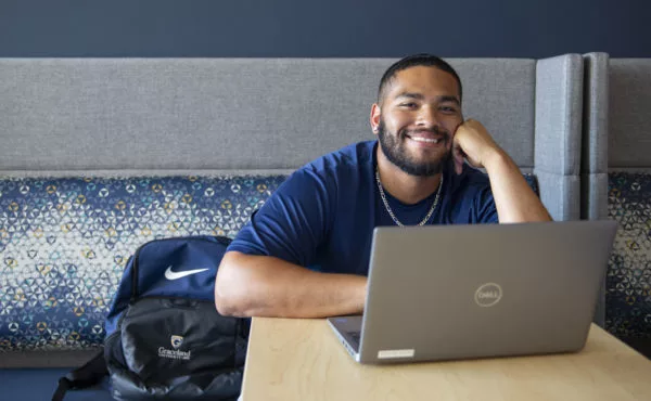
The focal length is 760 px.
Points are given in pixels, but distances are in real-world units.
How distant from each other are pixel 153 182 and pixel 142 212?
10 centimetres

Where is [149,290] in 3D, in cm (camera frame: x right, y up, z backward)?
(-45, -23, -195)

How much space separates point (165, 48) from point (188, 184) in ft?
1.75

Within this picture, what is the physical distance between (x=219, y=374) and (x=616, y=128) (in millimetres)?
1357

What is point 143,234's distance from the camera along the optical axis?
2.12 m

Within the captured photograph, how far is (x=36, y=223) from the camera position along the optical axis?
211 centimetres

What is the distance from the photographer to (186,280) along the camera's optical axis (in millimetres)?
1938

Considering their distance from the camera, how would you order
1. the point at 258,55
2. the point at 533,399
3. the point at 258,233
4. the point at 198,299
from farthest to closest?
the point at 258,55 → the point at 198,299 → the point at 258,233 → the point at 533,399

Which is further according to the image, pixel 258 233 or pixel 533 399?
pixel 258 233

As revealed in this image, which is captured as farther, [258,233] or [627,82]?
[627,82]

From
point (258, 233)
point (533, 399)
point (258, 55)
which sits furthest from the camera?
point (258, 55)

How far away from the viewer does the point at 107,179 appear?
85.5 inches

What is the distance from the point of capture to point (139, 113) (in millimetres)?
2188

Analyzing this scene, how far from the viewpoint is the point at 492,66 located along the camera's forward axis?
2.22 m

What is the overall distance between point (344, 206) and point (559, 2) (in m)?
1.30

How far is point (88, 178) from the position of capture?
2.18 meters

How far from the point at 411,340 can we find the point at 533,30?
1716mm

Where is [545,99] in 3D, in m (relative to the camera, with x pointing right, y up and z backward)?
(0.63, 0.29, -2.17)

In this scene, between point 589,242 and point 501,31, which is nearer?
point 589,242

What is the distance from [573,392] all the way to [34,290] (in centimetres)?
154

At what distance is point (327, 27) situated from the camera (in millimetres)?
2473

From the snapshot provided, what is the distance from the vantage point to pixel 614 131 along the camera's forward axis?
226 centimetres

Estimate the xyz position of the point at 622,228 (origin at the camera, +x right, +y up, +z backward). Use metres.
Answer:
(0.85, -0.08, -2.17)
